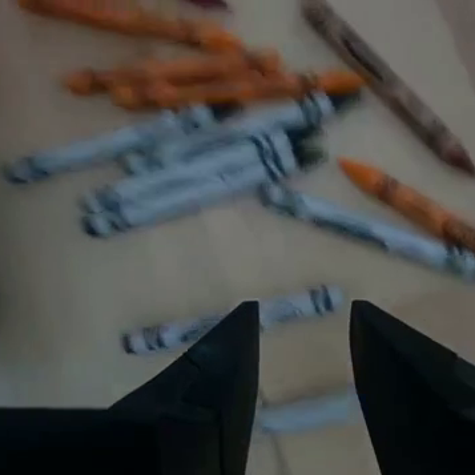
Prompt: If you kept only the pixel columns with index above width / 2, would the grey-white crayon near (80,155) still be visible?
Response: no

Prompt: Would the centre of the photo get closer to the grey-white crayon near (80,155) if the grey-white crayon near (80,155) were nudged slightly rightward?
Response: yes

